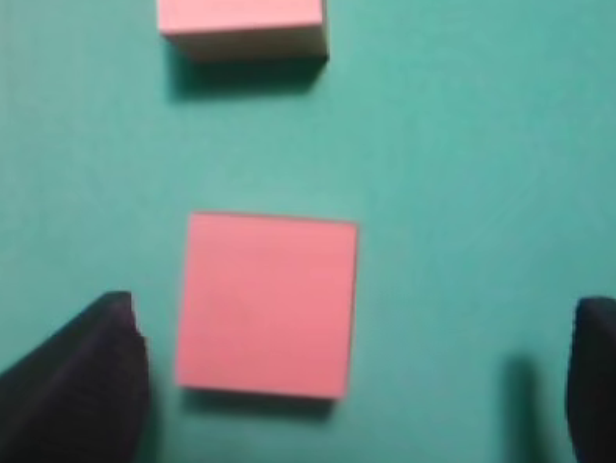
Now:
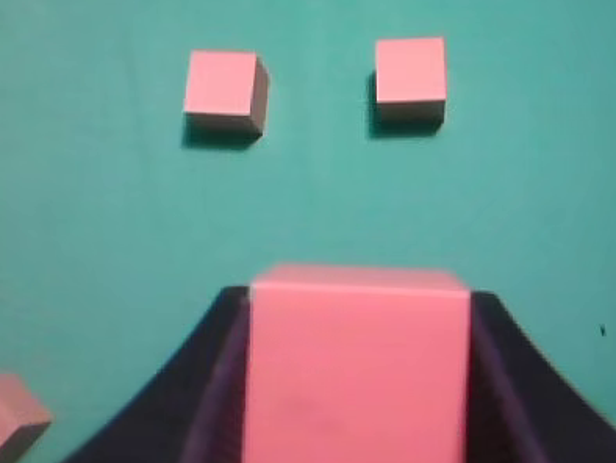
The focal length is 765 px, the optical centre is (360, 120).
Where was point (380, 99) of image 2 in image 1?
[165, 24]
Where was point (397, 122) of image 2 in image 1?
[229, 62]
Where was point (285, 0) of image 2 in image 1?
out of view
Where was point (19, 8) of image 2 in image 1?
out of view
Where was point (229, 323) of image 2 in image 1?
on the gripper
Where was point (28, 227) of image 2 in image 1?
out of view
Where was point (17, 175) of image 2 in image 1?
out of view
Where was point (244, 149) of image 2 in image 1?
out of view
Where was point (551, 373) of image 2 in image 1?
on the gripper
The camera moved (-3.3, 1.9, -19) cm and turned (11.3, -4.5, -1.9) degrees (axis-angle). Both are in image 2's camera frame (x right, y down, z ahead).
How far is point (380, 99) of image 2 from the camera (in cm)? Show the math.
Same point in image 1: (165, 24)
Lens distortion: small
Without the rotation = (165, 24) rotated by (-11.3, 4.5, 1.9) degrees = (230, 171)
Disparity in x = 230 - 380 = -150 px
Pixels from centre = 230 - 360 = -130 px
Depth = (focal length * move right - pixels from centre * move ahead) / disparity = (765 * (-3.3) - (-130) * (-19)) / (-150) = (-2524.5 - 2470) / (-150) = -4994.5 / (-150) = 33.3 cm
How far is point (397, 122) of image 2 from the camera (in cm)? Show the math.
Same point in image 1: (229, 62)
Lens distortion: small
Without the rotation = (229, 62) rotated by (-11.3, 4.5, 1.9) degrees = (289, 210)
Disparity in x = 289 - 397 = -108 px
Pixels from centre = 289 - 360 = -71 px
Depth = (focal length * move right - pixels from centre * move ahead) / disparity = (765 * (-3.3) - (-71) * (-19)) / (-108) = (-2524.5 - 1349) / (-108) = -3873.5 / (-108) = 35.9 cm
